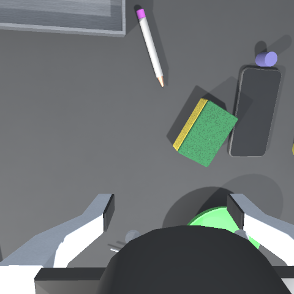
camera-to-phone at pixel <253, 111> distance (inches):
15.3
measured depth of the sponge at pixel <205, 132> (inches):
14.1
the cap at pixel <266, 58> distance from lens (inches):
13.6
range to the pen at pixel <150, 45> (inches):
13.0
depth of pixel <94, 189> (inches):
15.6
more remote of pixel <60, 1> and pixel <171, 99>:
pixel <171, 99>
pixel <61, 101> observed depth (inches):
13.7
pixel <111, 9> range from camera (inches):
12.5
